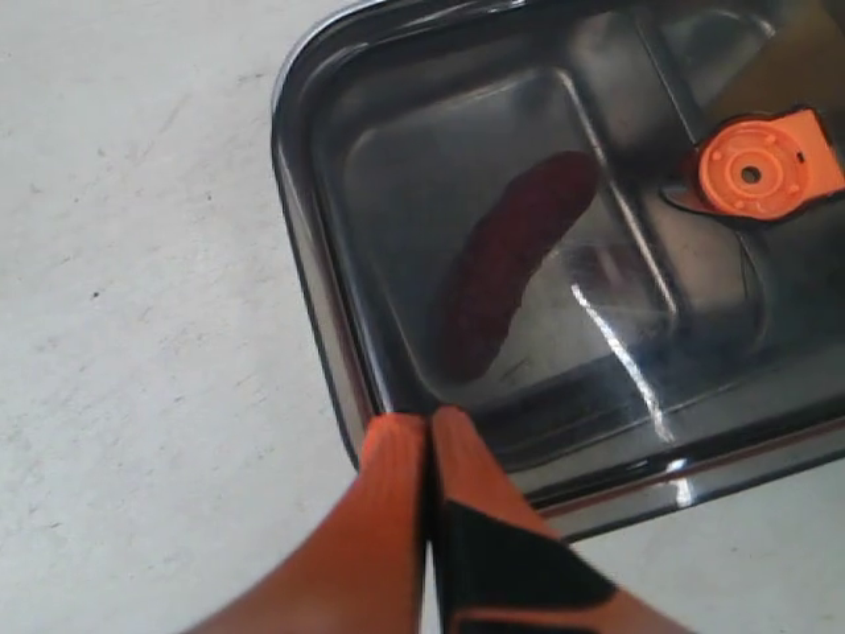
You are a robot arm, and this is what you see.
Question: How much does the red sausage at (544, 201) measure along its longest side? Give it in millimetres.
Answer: That's around 93 mm.

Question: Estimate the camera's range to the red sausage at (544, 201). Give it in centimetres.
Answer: I'd say 23.7 cm.

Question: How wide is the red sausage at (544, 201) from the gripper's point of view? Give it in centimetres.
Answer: Best guess: 2.7 cm.

